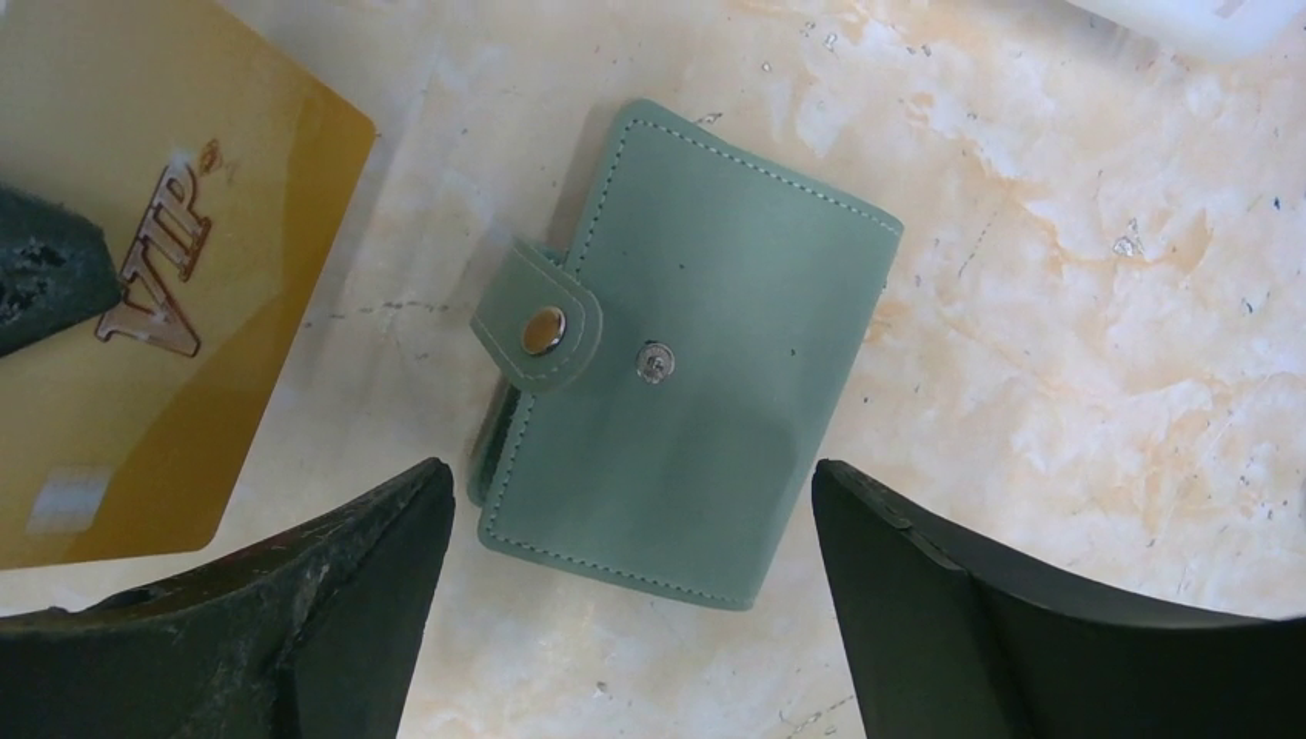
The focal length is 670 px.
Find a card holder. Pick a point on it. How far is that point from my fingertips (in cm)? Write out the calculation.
Where the fingertips would meet: at (635, 465), depth ≈ 14.9 cm
Card holder: at (695, 353), depth ≈ 15.3 cm
Ahead = object depth - fingertip depth = 15.3 - 14.9 = 0.4 cm
Right of the fingertips ≈ 1.4 cm
Down from the fingertips ≈ -2.5 cm
Straight-line distance = sqrt(ahead^2 + right^2 + down^2) = sqrt(0.4^2 + 1.4^2 + (-2.5)^2) = 2.9 cm
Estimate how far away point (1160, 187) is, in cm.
20.2
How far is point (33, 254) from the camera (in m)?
0.077
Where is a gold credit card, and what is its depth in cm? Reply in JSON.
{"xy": [140, 324], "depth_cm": 9.6}
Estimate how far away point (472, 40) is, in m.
0.146
